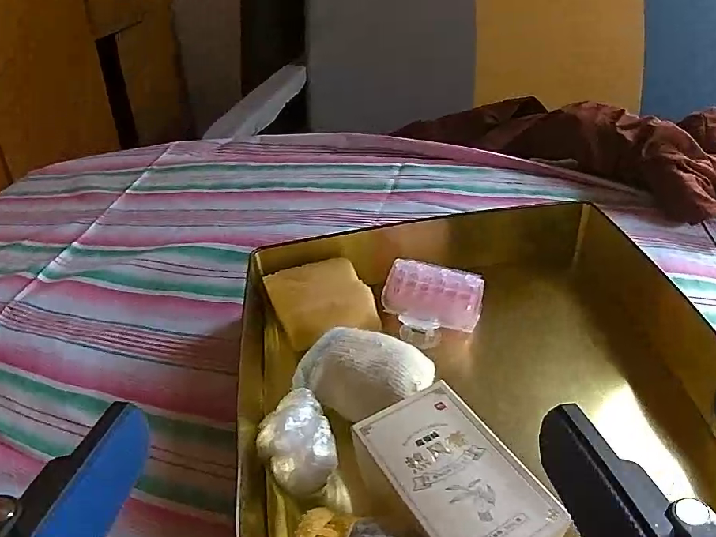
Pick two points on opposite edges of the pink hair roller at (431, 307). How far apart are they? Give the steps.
True size: about 6.8 cm
Opposite edges: (380, 296), (479, 318)
Size in the image = sqrt((479 - 380)^2 + (318 - 296)^2) = 101 px
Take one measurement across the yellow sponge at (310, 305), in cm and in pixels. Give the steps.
True size: about 6.4 cm
Opposite edges: (275, 317), (369, 288)
Size in the image = sqrt((369 - 275)^2 + (317 - 288)^2) = 98 px
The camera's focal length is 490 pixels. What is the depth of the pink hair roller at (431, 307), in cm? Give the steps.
Depth = focal length * true size / size in the image = 490 * 6.8 / 101 = 33.0 cm
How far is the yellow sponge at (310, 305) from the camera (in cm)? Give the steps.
Depth = focal length * true size / size in the image = 490 * 6.4 / 98 = 32.0 cm
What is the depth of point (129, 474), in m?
0.10
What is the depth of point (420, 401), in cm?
21.5
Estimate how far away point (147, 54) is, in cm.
115.8
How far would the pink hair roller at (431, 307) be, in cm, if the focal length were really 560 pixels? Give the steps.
Depth = focal length * true size / size in the image = 560 * 6.8 / 101 = 37.7 cm
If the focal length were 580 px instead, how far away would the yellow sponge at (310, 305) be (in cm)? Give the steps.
Depth = focal length * true size / size in the image = 580 * 6.4 / 98 = 37.9 cm
